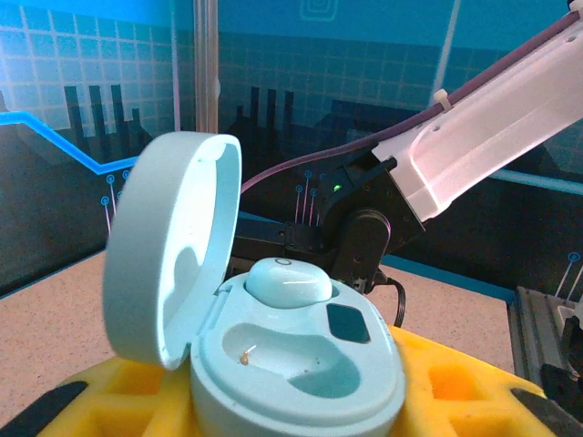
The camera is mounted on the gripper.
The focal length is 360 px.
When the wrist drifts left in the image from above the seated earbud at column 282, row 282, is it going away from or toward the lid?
Toward.
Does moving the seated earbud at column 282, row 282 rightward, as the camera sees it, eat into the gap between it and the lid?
No.
